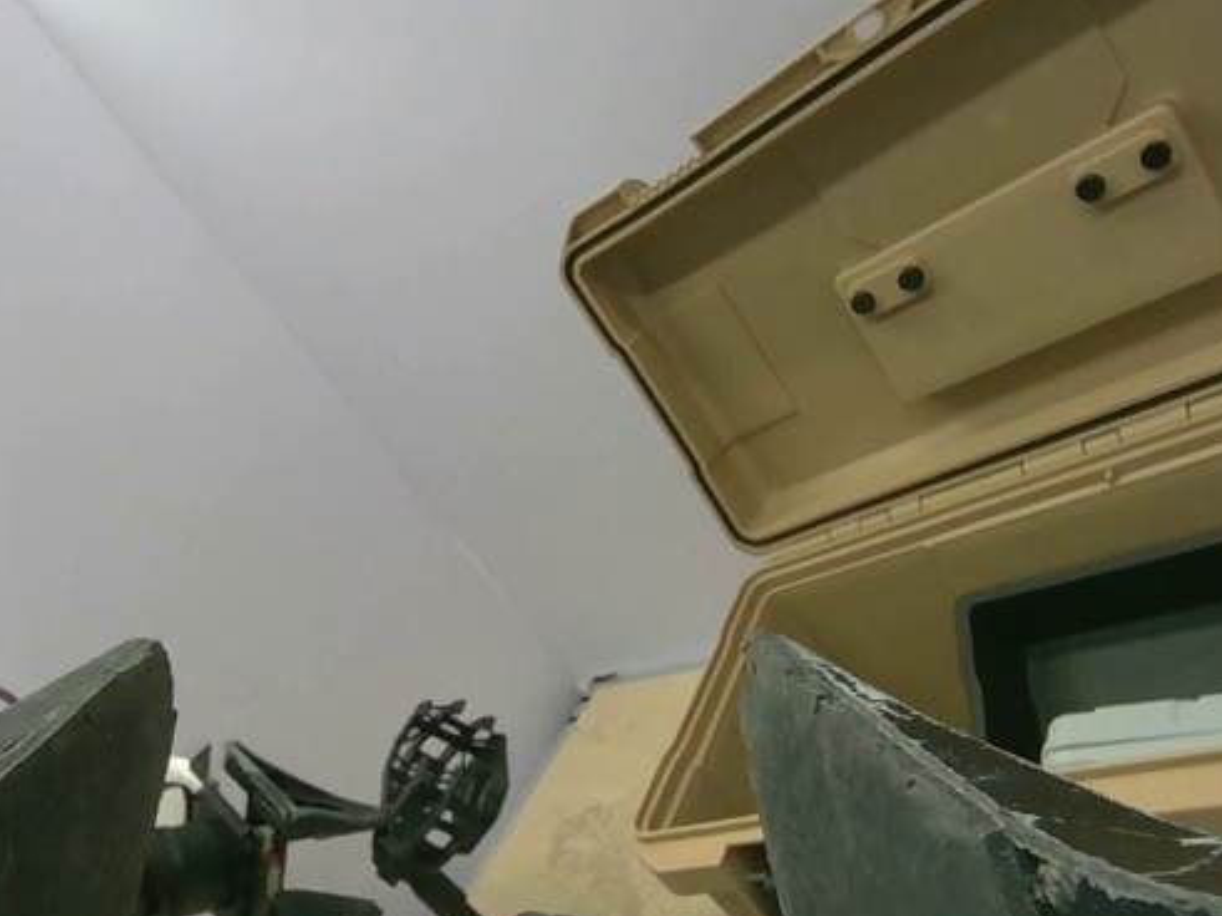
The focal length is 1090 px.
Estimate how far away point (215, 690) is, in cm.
94.7
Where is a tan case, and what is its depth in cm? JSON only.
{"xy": [1041, 304], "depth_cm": 54.6}
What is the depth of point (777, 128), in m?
0.555
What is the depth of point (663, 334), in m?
0.680
